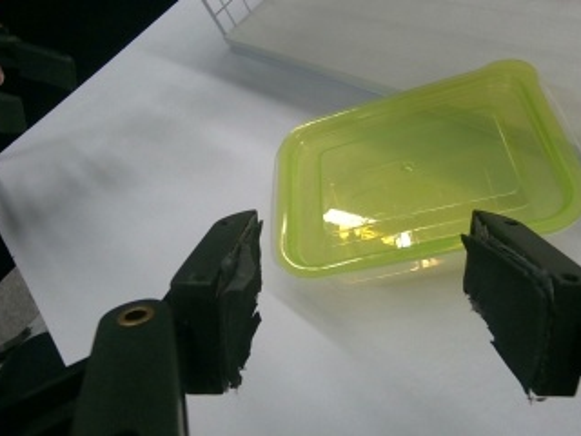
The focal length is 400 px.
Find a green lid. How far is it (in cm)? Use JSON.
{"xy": [456, 148], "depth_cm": 23.2}
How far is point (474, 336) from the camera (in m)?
0.204
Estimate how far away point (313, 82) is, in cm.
35.8
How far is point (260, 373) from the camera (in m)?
0.232
